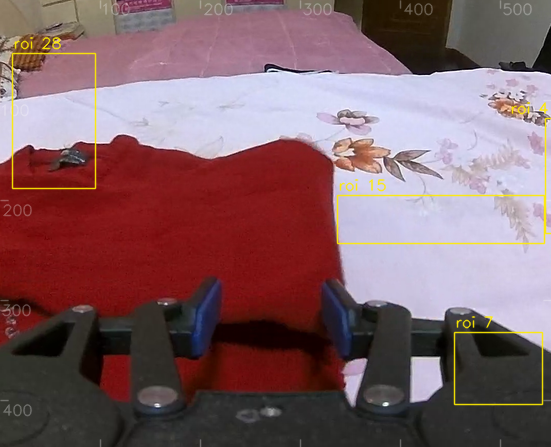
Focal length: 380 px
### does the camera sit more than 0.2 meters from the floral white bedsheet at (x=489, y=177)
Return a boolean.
true

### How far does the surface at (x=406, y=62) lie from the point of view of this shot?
2.718 meters

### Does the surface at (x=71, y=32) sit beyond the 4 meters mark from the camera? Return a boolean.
false

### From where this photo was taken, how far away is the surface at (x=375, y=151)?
0.342 meters

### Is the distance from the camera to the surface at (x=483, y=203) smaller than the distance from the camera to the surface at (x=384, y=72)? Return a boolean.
true

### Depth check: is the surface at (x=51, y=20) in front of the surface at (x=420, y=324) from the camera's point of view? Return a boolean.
false

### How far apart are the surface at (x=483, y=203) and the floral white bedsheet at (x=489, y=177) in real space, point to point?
0.042 meters

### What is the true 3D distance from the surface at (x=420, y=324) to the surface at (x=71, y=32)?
2.688 meters

